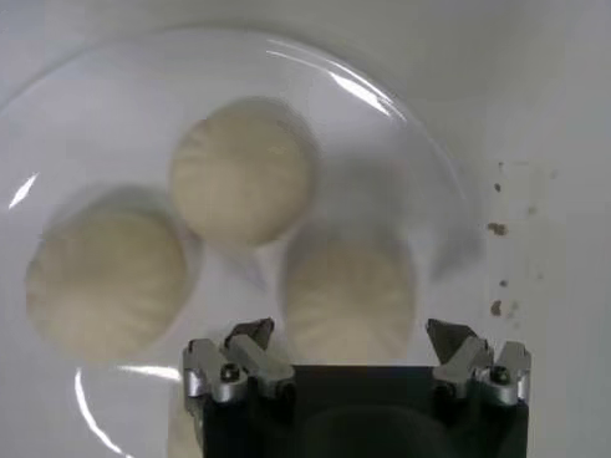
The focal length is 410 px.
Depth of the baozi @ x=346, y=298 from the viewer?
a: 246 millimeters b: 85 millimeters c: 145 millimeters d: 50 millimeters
a
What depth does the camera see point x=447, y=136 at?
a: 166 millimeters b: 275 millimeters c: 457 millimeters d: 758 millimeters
b
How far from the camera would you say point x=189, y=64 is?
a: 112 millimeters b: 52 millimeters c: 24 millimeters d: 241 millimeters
d
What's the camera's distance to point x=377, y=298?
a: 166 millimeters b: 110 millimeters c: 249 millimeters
c
